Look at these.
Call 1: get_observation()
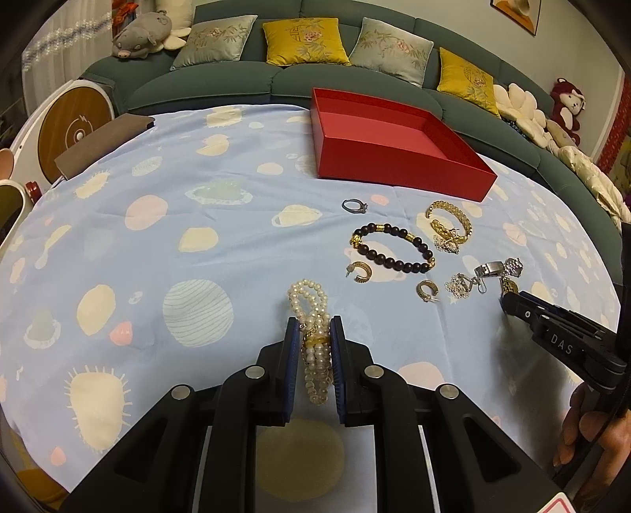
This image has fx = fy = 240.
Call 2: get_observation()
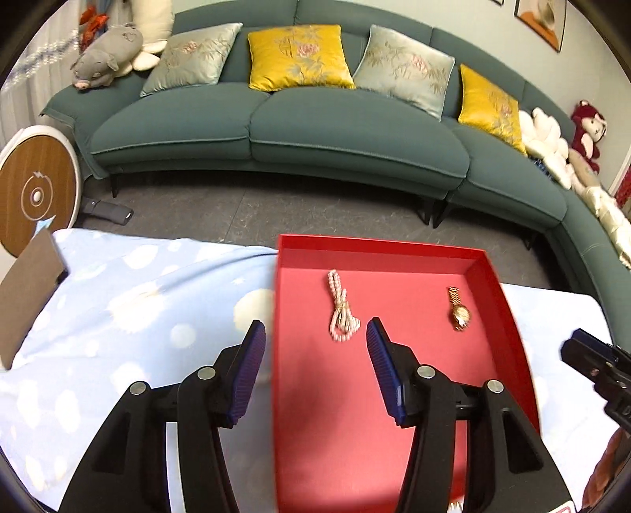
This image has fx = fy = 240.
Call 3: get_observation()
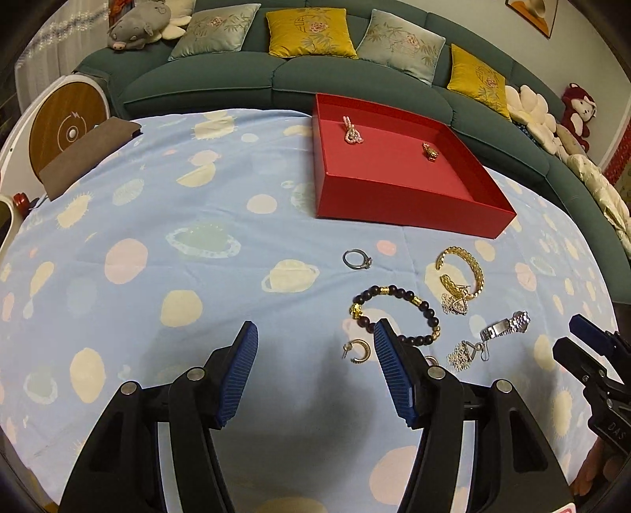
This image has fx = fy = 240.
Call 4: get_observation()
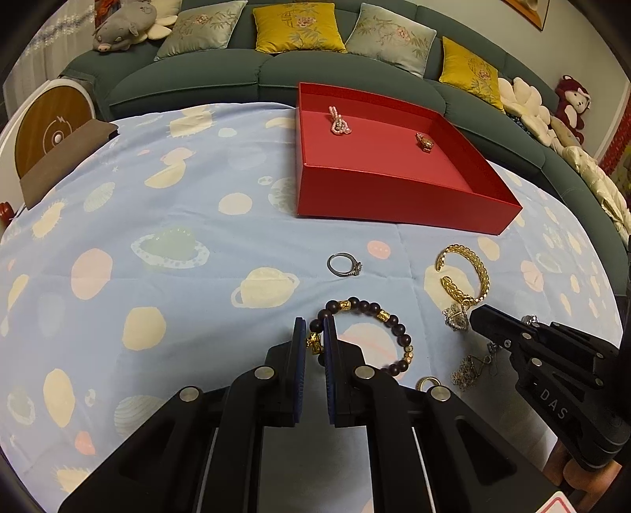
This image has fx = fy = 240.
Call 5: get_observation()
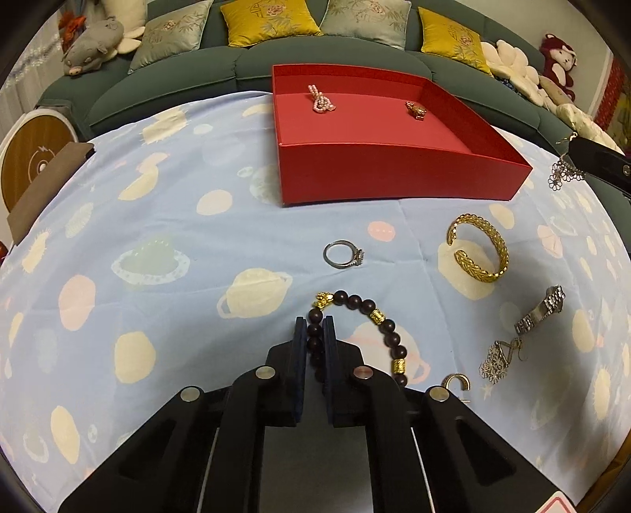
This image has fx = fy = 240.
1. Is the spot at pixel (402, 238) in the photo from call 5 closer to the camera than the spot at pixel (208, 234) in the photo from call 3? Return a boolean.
True
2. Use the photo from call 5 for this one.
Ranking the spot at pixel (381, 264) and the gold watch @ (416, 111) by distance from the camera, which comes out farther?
The gold watch @ (416, 111)
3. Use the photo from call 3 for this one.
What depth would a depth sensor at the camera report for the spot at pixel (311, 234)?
8.5 inches
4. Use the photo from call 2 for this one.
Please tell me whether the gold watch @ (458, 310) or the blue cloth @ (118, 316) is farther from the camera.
The gold watch
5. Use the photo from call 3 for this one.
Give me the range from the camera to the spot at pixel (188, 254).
7.3 inches
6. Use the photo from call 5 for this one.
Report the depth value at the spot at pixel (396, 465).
1.6 inches
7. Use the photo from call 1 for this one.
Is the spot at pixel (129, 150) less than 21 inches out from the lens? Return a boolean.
True
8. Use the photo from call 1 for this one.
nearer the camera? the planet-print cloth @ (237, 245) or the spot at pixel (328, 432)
The spot at pixel (328, 432)
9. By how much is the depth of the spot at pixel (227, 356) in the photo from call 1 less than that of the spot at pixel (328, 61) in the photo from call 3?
24.2 inches
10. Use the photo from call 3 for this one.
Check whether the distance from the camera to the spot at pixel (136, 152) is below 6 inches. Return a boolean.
False
